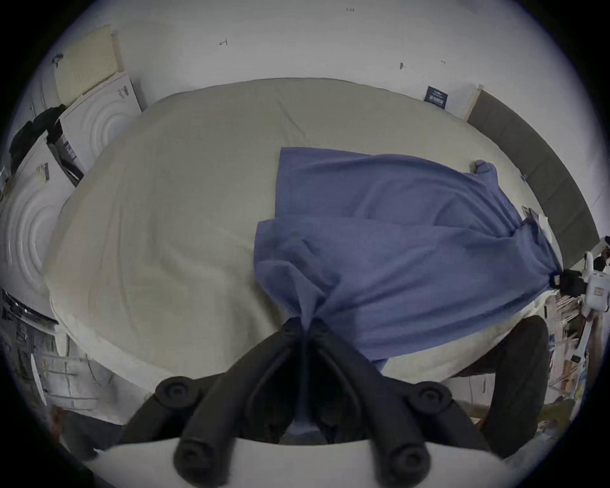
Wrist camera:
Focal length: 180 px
- Which one's further back, the surface at (228, 313) or the surface at (165, 208)? Answer in a sentence.
- Of the surface at (228, 313) and the surface at (165, 208), the camera is farther from the surface at (165, 208).
- Report the point-to-point distance between the surface at (443, 182) and the surface at (325, 193). Answer in a sentence.
- The direct distance between the surface at (443, 182) and the surface at (325, 193) works out to 0.208 metres.
- How far is the surface at (325, 193) from me, looking through this camera? Answer in a sentence.
- The camera depth at the surface at (325, 193) is 0.223 metres.
- More than 0.2 metres between the camera and the surface at (359, 150)? True or false?
- true
- Tell me how far into the scene the surface at (296, 125) sits, measured from the camera. Answer in a sentence.
- The camera sees the surface at (296, 125) at a depth of 0.323 metres.
- depth of the surface at (262, 216)
Answer in a sentence.
- In this image, the depth of the surface at (262, 216) is roughly 0.209 metres.
- More than 0.11 metres between the camera and the surface at (443, 182)? True or false?
- true
